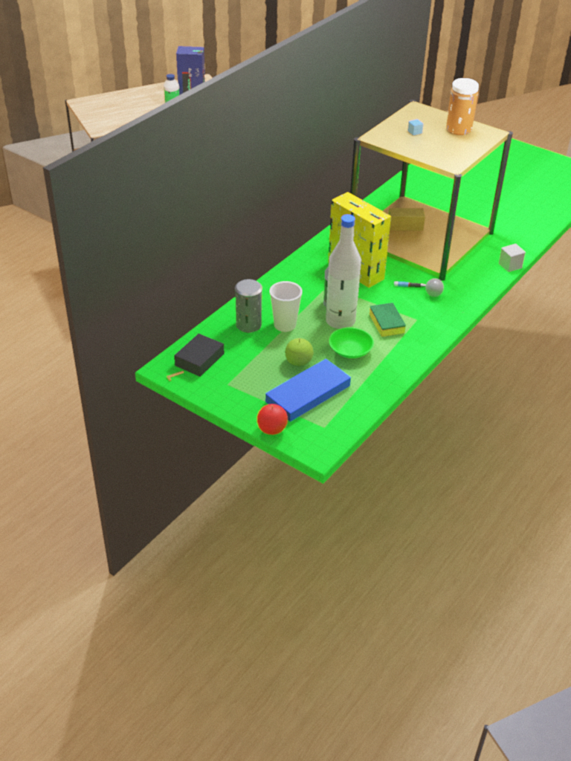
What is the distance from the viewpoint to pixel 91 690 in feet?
8.910

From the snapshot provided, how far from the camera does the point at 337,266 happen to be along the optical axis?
2333 millimetres

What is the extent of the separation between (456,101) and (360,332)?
25.97 inches

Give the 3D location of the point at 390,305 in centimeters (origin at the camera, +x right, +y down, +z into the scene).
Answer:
(26.8, -19.3, 248.6)

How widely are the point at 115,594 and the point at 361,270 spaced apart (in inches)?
48.97

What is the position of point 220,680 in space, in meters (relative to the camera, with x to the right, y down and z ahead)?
(-0.183, 0.846, 2.746)

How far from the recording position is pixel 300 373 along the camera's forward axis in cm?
228.1

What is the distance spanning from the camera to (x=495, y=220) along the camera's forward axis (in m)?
2.757

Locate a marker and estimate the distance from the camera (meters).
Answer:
(409, 285), 2.584 meters

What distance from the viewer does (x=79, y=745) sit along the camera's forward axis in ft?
8.507

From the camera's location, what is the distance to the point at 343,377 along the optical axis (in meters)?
2.272

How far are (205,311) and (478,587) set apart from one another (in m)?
1.191

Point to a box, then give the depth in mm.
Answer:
(407,218), 2743 mm

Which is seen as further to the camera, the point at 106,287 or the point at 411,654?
the point at 411,654

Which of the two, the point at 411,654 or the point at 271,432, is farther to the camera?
the point at 411,654

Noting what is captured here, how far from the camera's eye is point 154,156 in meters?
2.335

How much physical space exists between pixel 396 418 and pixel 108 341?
139.3cm

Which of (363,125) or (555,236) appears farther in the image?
(363,125)

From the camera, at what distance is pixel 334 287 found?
2.378 metres
